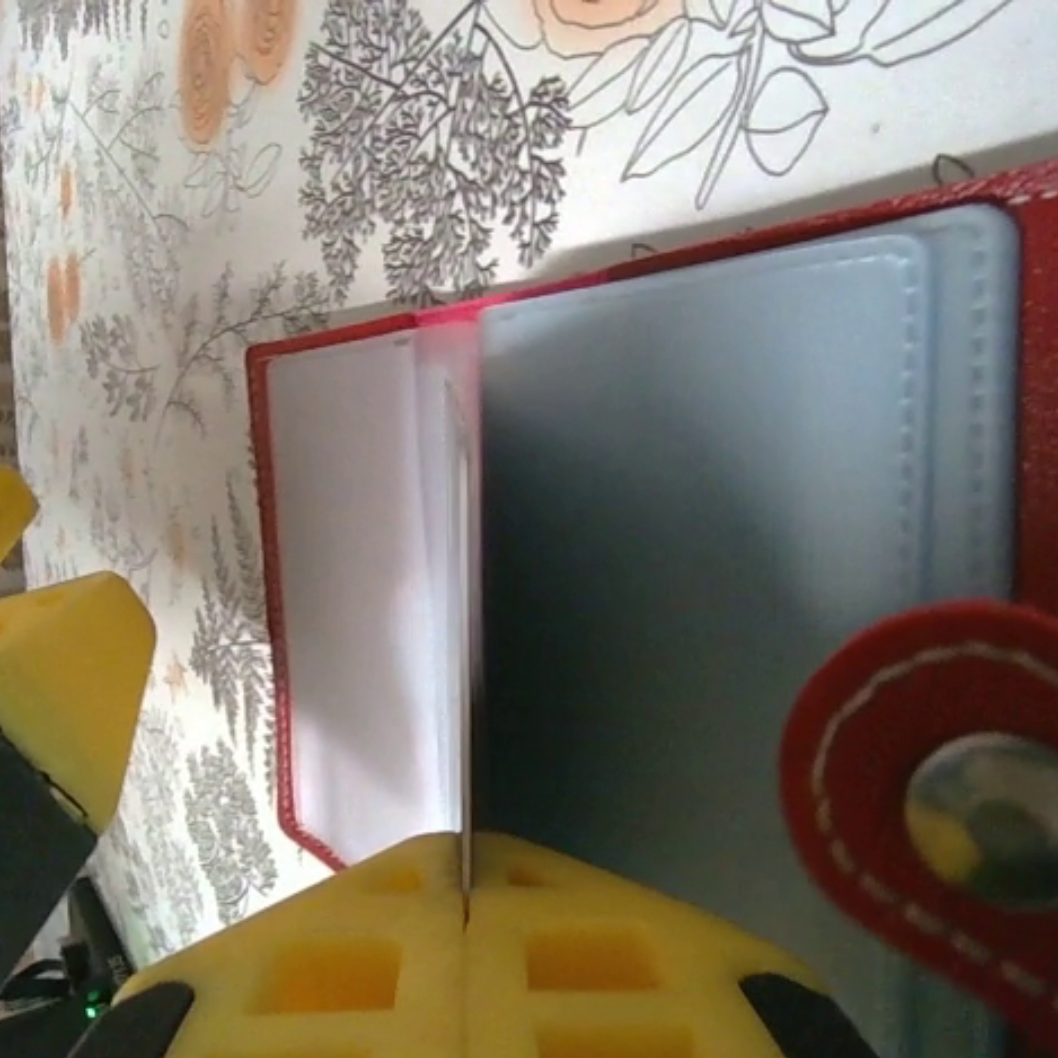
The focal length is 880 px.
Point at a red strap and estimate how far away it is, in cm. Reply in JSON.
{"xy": [939, 675], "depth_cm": 6.6}
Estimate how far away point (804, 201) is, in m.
0.084
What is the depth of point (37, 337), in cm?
44.4
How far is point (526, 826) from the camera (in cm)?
11.6
